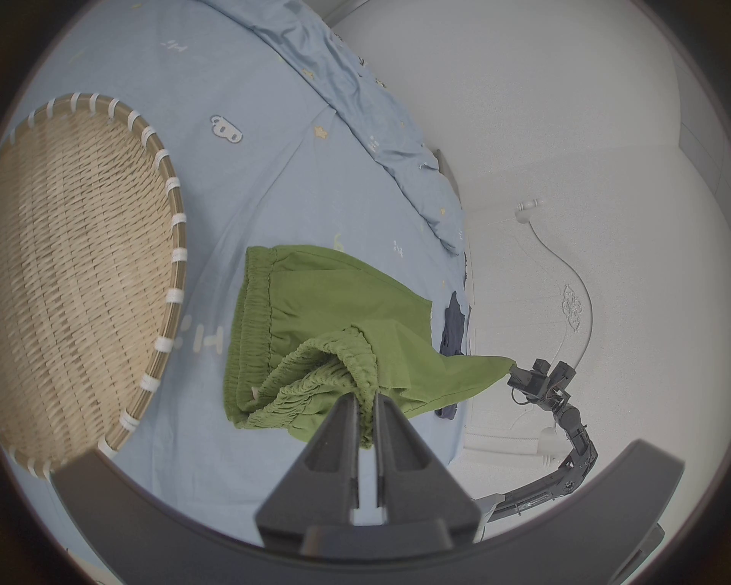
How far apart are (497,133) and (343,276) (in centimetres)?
167.7

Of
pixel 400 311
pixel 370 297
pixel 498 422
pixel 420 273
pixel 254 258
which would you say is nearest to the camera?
pixel 254 258

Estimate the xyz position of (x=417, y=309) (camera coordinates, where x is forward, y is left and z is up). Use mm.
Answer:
(486, -131, -40)

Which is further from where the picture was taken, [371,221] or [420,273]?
[420,273]

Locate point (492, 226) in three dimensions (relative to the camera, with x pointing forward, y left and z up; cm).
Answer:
(110.1, -81.6, 42.9)

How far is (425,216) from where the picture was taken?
2.150 feet

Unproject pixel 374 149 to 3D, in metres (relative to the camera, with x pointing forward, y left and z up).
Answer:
(0.436, -0.023, 0.366)

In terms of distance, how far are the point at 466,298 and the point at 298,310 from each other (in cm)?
96.2

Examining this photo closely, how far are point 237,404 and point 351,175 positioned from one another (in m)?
0.422

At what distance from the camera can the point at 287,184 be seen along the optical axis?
0.817ft

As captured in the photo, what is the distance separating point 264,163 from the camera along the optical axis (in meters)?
0.221

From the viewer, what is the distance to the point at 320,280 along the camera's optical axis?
26.4cm

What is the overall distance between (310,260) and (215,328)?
13.9cm

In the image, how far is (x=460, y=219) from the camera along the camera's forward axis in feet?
2.801

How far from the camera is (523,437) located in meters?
0.603

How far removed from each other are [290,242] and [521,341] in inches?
41.44

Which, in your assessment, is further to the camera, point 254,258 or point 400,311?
point 400,311

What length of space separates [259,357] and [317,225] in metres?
0.203

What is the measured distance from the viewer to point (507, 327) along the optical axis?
85.6 cm

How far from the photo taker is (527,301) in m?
0.830

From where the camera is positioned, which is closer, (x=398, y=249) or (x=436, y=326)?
(x=398, y=249)

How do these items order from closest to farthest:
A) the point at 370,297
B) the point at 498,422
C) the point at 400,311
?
the point at 370,297 < the point at 400,311 < the point at 498,422

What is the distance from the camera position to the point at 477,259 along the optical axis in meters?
1.102
